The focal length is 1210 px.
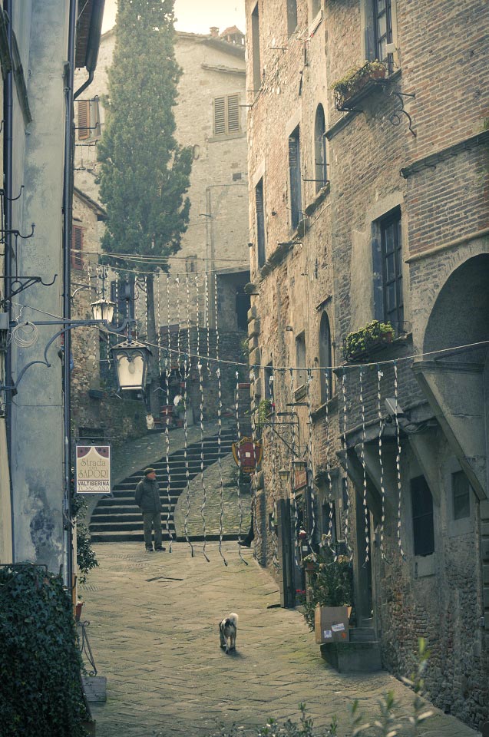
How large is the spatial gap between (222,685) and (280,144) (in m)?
12.0

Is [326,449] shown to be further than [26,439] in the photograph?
Yes

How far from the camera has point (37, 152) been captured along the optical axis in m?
13.7

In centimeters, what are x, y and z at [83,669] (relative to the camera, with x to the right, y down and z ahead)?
(-164, 307, 1230)

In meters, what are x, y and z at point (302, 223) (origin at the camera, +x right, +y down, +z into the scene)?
(1.00, -2.53, 21.06)

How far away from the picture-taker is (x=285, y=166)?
75.5 ft

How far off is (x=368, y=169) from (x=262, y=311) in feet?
32.1

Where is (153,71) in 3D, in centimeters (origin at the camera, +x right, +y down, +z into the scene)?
(-301, -985, 4006)

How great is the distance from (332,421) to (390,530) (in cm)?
307

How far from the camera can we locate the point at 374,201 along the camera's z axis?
1617 centimetres

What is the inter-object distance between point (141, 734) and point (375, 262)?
6.98 metres

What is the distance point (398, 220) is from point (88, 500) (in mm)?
15268

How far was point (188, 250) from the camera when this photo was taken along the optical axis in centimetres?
4338

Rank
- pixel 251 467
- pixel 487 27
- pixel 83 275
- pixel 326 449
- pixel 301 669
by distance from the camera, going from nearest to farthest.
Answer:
pixel 487 27 → pixel 301 669 → pixel 326 449 → pixel 251 467 → pixel 83 275

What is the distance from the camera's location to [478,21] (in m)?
13.5

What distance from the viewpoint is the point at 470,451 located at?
1345cm

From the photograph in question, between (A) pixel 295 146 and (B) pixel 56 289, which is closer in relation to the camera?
(B) pixel 56 289

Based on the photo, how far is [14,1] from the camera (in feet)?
38.2

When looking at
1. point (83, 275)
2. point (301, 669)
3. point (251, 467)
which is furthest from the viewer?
point (83, 275)

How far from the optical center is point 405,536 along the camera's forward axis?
51.2 feet

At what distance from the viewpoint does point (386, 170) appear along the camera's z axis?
15.7m

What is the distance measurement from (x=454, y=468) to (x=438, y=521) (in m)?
0.80

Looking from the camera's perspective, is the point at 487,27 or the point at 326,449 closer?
the point at 487,27
